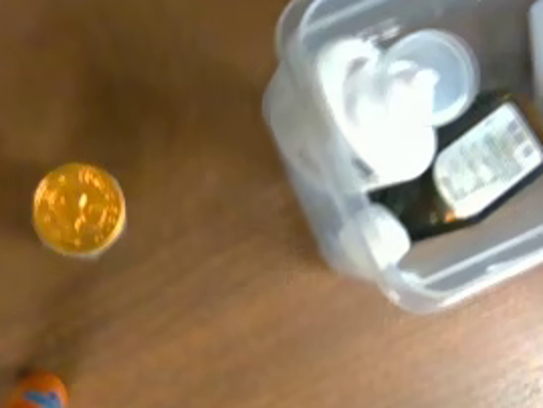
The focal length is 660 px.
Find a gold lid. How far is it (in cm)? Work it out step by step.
Pixel: (77, 213)
Opposite edges: (33, 210), (124, 210)
Size in the image = 124 - 33 = 91 px
True size ~ 3.8 cm
Depth = focal length * true size / size in the image = 660 * 3.8 / 91 = 27.6 cm
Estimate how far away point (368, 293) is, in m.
0.349
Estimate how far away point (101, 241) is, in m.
0.283
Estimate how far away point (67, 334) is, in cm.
33.1
